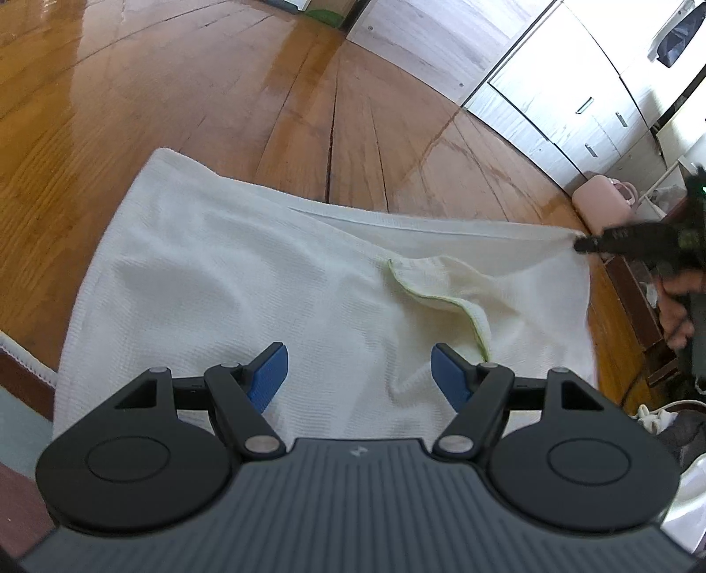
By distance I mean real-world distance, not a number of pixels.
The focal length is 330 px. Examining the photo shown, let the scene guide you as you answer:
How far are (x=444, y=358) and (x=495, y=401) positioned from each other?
49 mm

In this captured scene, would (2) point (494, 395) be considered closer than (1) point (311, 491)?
No

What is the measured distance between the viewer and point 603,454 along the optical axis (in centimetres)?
5.0

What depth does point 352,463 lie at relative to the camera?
2.25 inches

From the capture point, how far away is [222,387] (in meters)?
0.088

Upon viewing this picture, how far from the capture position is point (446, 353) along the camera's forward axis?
0.130 m

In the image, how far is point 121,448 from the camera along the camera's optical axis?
0.052 metres

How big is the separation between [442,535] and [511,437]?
0.103 ft

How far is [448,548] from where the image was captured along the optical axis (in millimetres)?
37

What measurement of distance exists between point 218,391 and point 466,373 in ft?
0.267

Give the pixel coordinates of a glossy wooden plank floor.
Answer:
[177,102]

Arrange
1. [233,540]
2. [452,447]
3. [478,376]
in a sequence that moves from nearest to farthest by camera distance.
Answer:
[233,540] < [452,447] < [478,376]

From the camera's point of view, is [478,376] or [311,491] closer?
[311,491]

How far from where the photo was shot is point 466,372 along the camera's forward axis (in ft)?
0.359

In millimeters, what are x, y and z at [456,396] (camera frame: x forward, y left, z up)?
(115, -35, -41)

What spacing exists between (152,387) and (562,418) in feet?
0.379

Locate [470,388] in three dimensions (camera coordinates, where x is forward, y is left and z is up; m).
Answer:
(0.105, -0.037, -0.034)

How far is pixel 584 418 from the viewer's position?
2.47 inches
